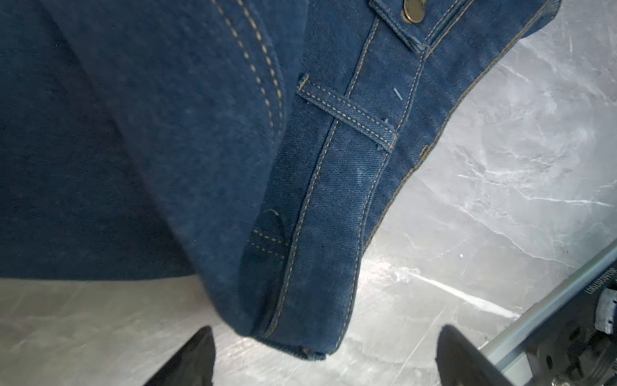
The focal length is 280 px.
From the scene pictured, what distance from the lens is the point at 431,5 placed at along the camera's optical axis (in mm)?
169

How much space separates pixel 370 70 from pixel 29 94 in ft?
0.491

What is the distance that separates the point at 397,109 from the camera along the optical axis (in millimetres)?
162

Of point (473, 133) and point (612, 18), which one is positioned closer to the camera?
point (473, 133)

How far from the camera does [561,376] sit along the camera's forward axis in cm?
20.8

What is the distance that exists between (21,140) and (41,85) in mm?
20

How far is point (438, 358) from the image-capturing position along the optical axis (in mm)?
97

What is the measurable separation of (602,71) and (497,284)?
0.748ft

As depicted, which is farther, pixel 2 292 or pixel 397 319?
pixel 397 319

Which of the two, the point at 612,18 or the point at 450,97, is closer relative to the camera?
the point at 450,97

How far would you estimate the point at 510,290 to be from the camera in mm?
206

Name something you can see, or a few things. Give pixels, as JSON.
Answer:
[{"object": "denim skirt", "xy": [200, 114]}]

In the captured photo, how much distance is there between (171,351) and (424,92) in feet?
0.653

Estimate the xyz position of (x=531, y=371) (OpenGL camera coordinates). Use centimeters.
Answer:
(17.9, -13.2, -21.0)

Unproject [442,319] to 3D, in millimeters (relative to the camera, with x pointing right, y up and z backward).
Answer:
(95, -83, -189)

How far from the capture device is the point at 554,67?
0.224 metres

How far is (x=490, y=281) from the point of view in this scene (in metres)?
0.201

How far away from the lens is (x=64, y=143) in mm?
108
